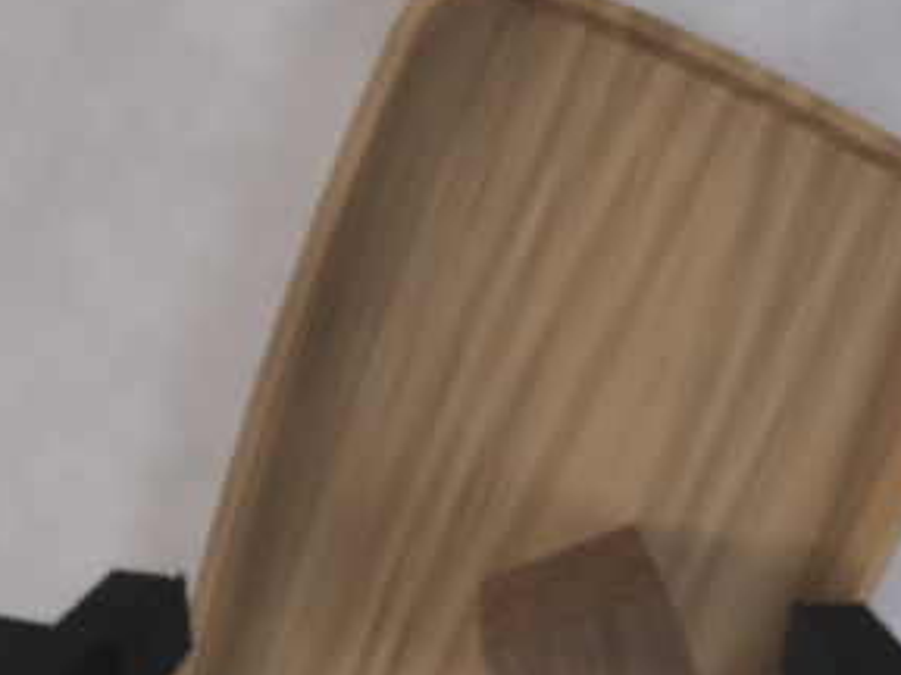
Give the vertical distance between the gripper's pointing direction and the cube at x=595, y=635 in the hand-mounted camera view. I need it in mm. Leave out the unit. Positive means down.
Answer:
+23
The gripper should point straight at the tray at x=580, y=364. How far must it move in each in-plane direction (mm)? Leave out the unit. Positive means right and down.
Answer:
(+23, -31)
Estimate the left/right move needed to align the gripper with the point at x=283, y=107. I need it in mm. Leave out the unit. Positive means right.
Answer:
-55
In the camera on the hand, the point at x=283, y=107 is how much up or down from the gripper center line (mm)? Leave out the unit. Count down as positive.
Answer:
-100
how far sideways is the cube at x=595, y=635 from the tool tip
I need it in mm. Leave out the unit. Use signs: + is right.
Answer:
+23
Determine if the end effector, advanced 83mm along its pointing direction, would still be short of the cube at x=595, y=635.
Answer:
No.
